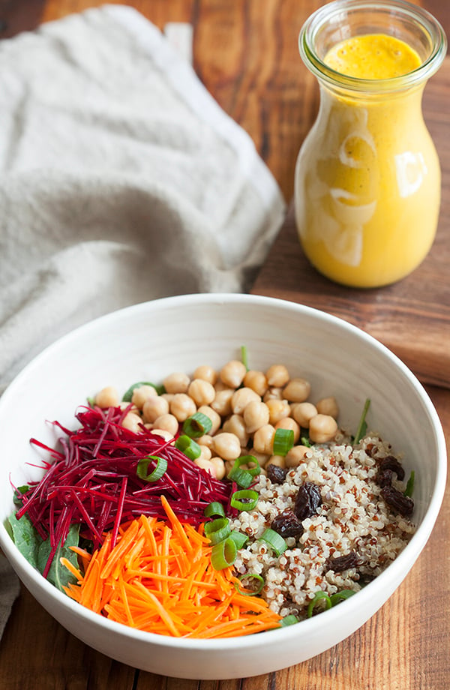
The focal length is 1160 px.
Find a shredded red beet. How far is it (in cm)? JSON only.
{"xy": [113, 481], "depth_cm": 46.8}
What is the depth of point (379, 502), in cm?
45.6
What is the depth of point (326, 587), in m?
0.431
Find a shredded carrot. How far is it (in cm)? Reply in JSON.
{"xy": [166, 583], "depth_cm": 42.9}
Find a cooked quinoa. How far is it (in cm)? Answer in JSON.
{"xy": [328, 527], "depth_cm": 44.1}
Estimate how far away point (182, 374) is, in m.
0.521
